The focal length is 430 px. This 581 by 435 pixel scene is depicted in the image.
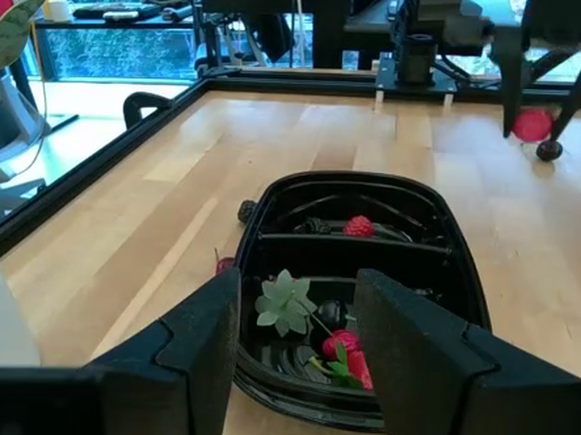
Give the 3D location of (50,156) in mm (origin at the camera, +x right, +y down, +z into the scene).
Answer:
(-1348, -342, 2285)

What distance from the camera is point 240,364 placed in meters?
0.212

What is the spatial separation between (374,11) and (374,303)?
1.088 m

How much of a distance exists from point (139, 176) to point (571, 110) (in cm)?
43.1

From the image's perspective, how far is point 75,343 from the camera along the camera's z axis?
0.279 meters

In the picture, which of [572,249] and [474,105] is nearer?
[572,249]

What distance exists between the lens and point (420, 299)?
0.087 metres

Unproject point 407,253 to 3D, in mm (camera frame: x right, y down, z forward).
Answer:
(83, 26, 311)

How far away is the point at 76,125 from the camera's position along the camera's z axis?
2.673 meters

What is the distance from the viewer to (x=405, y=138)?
570 millimetres

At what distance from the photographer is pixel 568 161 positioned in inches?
20.04

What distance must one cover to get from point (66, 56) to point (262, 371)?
3.783 m

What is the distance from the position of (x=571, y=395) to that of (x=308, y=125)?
23.28 inches

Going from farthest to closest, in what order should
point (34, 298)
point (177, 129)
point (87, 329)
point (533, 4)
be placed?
point (177, 129), point (533, 4), point (34, 298), point (87, 329)

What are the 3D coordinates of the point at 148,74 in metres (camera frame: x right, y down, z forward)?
(-1.132, -1.144, 3.301)

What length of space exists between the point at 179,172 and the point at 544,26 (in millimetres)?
377

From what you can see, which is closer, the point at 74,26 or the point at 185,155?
the point at 185,155

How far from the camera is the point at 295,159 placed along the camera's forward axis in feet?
1.711

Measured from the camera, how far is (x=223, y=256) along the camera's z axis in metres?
0.360

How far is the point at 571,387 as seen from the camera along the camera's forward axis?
44 mm

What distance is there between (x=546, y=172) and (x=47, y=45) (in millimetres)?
3747

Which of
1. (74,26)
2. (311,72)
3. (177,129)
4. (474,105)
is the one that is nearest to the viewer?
(177,129)
